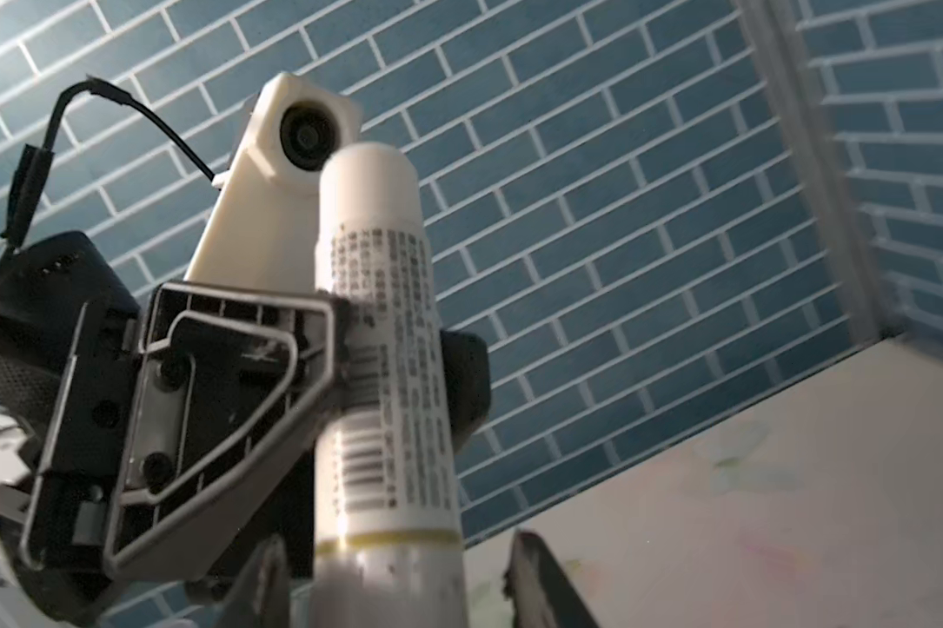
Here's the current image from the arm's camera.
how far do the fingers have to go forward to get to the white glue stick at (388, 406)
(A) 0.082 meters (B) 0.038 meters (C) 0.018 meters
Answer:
C
